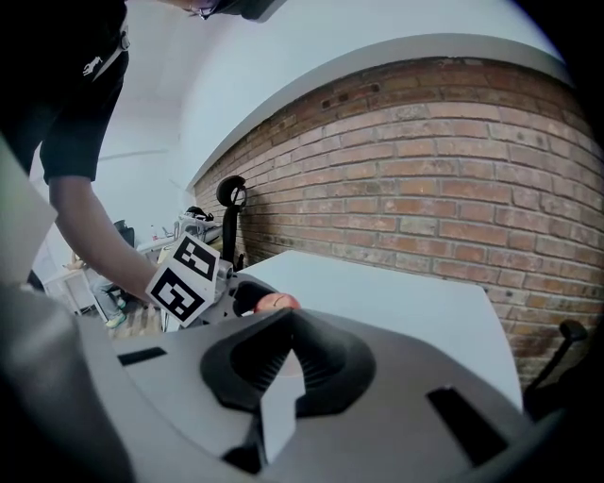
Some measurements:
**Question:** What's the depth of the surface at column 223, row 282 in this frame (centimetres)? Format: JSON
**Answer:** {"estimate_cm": 17.4}

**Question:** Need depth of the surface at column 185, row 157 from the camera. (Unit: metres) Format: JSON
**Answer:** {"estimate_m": 1.324}

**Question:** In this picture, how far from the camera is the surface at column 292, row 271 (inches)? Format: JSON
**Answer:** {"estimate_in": 20.2}

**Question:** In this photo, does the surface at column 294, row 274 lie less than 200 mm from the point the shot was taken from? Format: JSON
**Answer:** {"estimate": false}

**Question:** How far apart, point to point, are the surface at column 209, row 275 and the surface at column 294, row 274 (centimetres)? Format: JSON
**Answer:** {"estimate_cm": 36.6}

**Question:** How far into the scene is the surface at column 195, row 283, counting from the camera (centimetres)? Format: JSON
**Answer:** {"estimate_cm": 11.9}

